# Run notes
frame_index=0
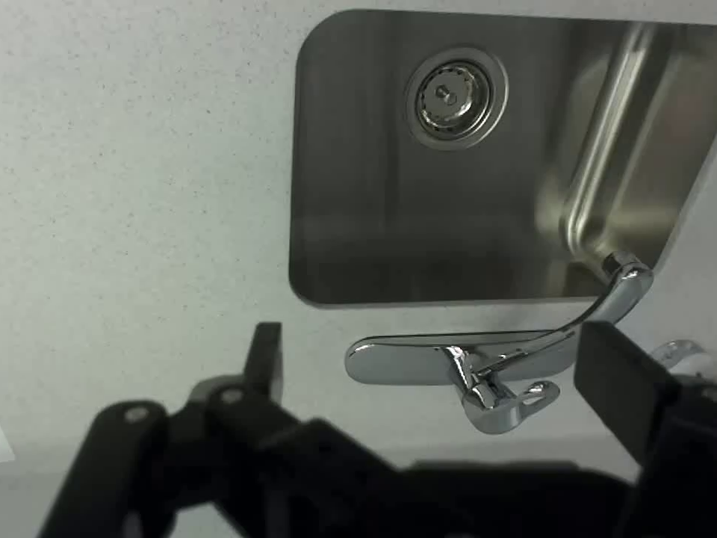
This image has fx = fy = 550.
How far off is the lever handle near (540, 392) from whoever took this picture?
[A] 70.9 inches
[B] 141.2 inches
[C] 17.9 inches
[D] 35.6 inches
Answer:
[C] 17.9 inches
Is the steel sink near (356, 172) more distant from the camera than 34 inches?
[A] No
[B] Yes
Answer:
[A] No
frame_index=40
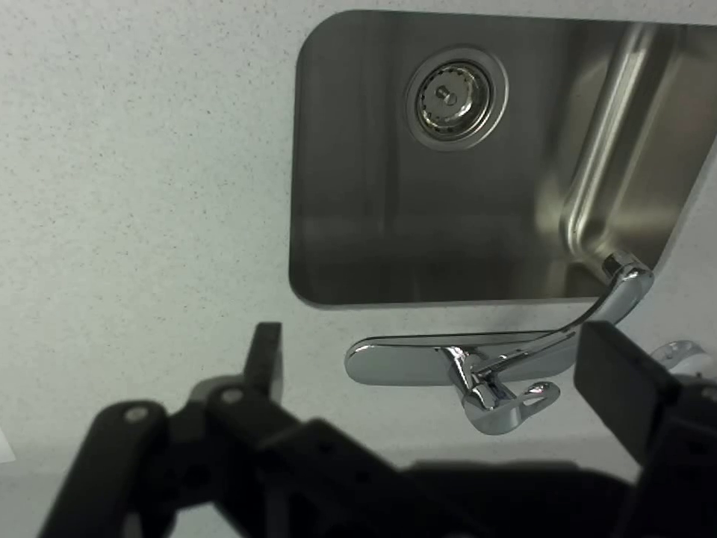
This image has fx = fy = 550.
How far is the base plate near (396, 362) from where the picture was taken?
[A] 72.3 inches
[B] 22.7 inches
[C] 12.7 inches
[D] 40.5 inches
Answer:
[B] 22.7 inches
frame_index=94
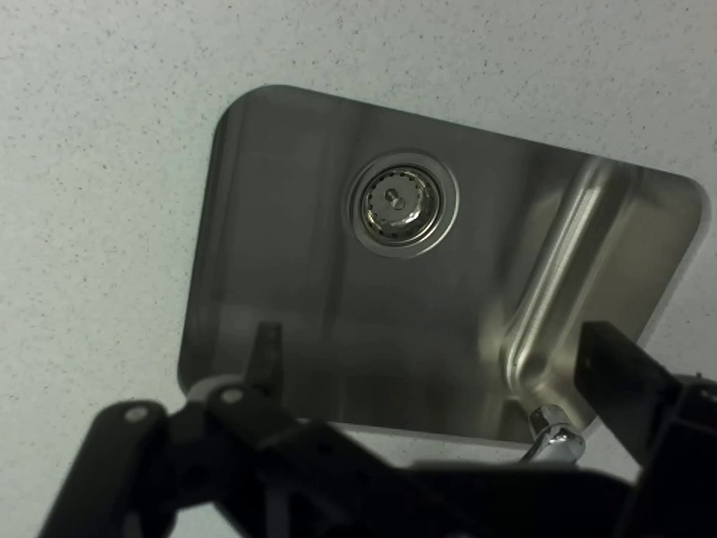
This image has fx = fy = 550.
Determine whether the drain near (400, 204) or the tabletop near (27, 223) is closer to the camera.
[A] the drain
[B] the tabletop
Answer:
[B] the tabletop
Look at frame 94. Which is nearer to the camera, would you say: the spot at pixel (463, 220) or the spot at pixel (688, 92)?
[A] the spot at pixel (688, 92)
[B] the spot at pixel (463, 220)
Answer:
[A] the spot at pixel (688, 92)
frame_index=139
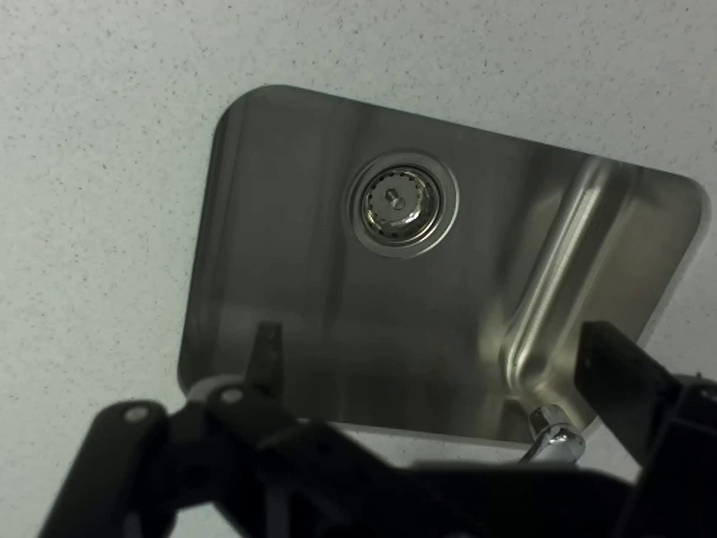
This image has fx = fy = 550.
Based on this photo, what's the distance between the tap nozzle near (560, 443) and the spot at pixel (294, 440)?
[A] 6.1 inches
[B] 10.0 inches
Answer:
[B] 10.0 inches
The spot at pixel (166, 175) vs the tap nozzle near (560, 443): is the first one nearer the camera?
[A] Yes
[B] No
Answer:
[B] No
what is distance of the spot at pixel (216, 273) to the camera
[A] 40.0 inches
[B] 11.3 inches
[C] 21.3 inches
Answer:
[C] 21.3 inches
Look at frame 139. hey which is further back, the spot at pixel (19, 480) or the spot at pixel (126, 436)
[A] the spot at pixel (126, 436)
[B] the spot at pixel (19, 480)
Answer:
[B] the spot at pixel (19, 480)
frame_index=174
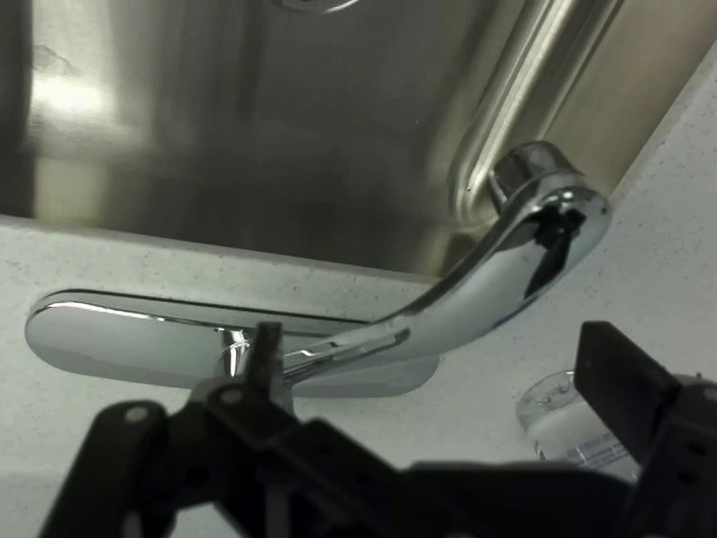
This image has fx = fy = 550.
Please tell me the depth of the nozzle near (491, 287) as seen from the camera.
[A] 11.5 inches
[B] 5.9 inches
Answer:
[B] 5.9 inches
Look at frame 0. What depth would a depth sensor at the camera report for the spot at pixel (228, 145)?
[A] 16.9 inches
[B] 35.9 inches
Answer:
[A] 16.9 inches
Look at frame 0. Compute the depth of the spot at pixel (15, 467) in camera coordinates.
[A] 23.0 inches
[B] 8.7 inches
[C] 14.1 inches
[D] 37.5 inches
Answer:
[A] 23.0 inches
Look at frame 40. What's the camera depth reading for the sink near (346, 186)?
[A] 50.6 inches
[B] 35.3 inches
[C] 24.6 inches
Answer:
[C] 24.6 inches
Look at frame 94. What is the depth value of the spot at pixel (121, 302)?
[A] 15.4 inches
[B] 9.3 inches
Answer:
[A] 15.4 inches
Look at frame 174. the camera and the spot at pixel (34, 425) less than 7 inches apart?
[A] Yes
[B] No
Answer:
[B] No
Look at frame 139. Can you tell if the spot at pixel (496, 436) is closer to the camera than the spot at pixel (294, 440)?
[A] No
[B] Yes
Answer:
[A] No
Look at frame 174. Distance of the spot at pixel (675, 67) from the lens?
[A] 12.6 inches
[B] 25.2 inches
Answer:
[A] 12.6 inches
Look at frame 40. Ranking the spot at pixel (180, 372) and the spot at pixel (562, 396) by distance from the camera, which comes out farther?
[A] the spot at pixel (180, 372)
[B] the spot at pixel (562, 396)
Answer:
[B] the spot at pixel (562, 396)
